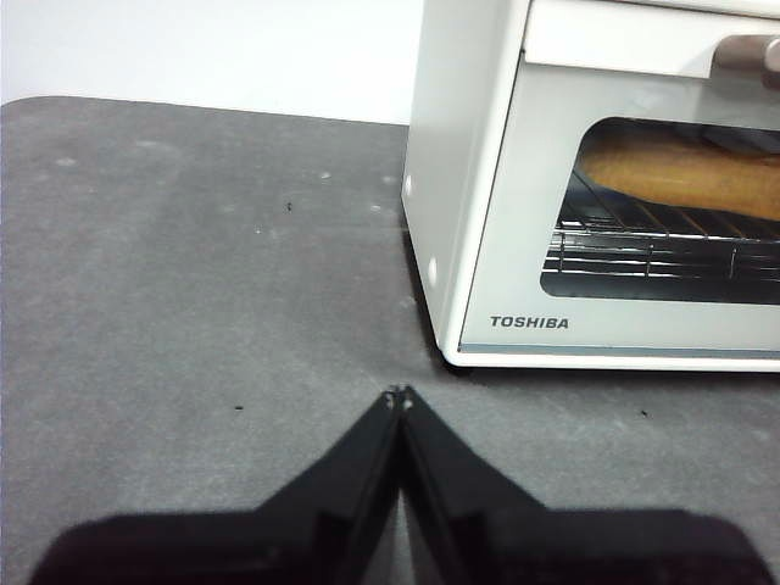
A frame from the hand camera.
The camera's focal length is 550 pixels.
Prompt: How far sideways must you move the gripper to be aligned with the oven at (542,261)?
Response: 2.6 inches right

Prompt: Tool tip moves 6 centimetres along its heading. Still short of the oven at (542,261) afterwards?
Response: yes

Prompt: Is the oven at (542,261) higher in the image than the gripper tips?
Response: yes

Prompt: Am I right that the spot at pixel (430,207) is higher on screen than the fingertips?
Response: yes

